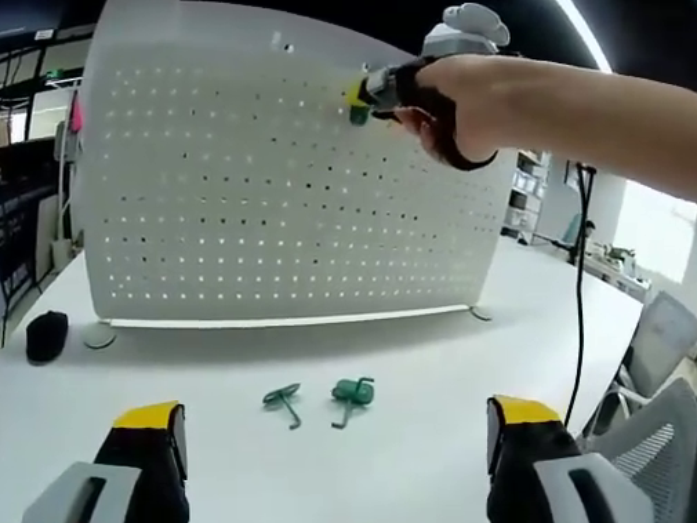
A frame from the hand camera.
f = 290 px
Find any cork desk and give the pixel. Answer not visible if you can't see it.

not visible

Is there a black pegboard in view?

no

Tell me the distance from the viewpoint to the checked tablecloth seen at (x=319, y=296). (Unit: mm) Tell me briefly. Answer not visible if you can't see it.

not visible

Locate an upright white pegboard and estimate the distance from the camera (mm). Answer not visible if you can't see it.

(x=276, y=192), 347 millimetres

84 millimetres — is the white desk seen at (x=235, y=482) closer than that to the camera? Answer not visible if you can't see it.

no

